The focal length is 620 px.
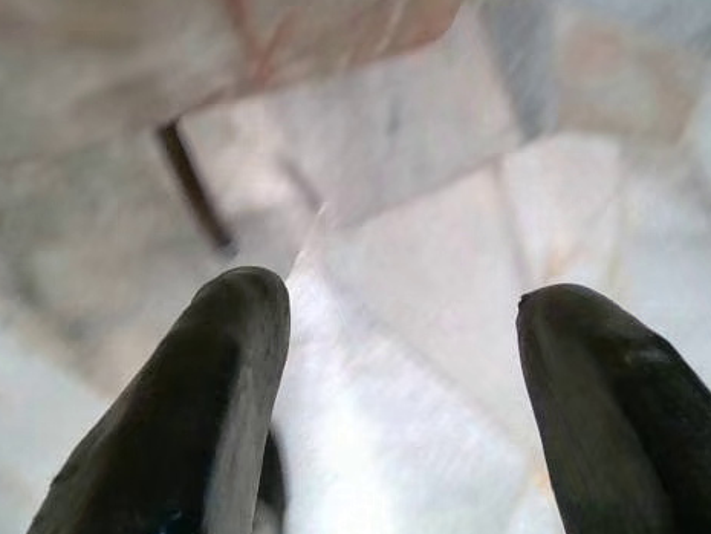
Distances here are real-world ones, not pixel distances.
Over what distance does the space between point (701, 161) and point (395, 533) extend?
1.868 feet

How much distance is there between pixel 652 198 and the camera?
711 mm

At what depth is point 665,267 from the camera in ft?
2.30

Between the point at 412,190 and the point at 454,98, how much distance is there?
0.11m

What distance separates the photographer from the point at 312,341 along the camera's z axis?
0.64 m

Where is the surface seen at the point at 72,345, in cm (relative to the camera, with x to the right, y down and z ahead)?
(-28.4, 7.8, 61.6)

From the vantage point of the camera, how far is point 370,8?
15.42 inches

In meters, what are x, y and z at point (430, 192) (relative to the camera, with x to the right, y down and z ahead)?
(0.081, -0.082, 0.663)

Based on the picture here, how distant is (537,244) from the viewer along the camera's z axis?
0.67 m

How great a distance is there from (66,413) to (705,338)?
27.50 inches

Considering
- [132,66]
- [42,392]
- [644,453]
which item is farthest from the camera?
[42,392]

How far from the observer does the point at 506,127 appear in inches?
26.85

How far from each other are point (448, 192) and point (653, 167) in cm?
26.0

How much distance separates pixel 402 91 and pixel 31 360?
471 mm

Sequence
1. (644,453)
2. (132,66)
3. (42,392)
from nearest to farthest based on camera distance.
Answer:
(644,453)
(132,66)
(42,392)

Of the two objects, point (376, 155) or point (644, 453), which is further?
point (376, 155)

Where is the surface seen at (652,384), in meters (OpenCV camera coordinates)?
(0.033, 0.013, 0.067)

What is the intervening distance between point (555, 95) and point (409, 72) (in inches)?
6.90

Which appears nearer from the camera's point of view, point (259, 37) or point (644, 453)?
point (644, 453)

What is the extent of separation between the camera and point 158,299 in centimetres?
62.6

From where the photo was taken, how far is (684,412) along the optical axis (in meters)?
0.06

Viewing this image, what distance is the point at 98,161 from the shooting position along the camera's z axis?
627 millimetres

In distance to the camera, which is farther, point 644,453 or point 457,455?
point 457,455
